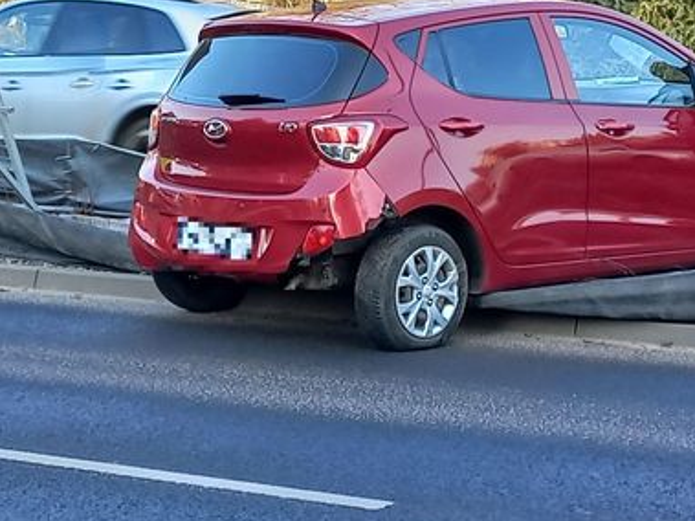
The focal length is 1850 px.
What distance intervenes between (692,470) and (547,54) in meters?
3.47

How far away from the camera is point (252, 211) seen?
29.8 feet

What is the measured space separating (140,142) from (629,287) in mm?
6001

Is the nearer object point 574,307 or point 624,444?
point 624,444

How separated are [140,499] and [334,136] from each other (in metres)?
3.04

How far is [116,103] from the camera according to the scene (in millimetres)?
14507

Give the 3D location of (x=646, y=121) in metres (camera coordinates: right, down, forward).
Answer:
(1.61, -0.75, 10.00)

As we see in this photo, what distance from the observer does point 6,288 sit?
11562 millimetres

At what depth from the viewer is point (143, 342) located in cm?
957

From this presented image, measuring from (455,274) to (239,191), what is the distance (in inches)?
45.9

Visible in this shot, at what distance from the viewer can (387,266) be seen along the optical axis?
9.00m

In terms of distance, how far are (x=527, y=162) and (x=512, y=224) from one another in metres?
0.33

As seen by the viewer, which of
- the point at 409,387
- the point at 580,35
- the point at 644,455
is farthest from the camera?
the point at 580,35

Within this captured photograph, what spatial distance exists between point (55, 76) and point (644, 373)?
7286mm

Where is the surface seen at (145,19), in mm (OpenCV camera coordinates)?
(-1615, -1932, 14723)

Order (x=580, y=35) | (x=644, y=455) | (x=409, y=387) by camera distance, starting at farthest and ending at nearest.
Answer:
(x=580, y=35) > (x=409, y=387) > (x=644, y=455)

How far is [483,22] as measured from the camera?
963cm

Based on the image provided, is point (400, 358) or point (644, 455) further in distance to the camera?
point (400, 358)

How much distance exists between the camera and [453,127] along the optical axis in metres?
9.22

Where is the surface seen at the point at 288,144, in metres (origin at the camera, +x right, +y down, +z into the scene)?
(-0.29, -0.57, 9.01)

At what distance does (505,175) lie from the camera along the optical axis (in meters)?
9.42

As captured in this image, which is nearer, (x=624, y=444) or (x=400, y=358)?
(x=624, y=444)

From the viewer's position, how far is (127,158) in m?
13.4
